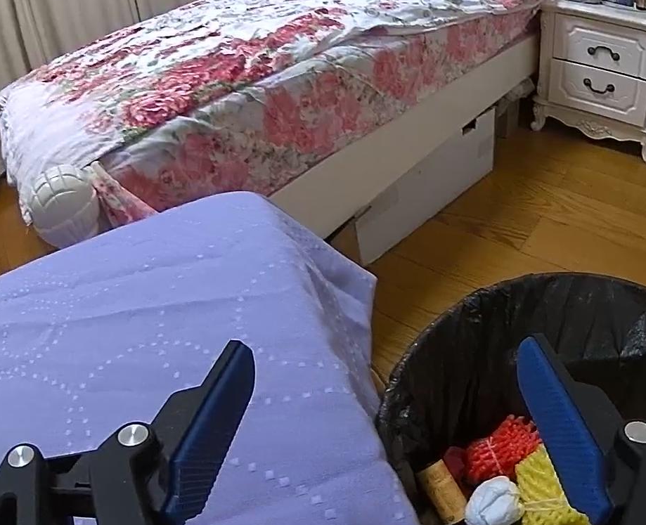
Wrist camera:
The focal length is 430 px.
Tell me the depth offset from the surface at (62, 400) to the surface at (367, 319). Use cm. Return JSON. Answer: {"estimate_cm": 14.6}
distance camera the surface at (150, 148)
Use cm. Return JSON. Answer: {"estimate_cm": 53.7}
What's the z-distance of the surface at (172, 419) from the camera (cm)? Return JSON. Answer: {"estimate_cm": 8.3}
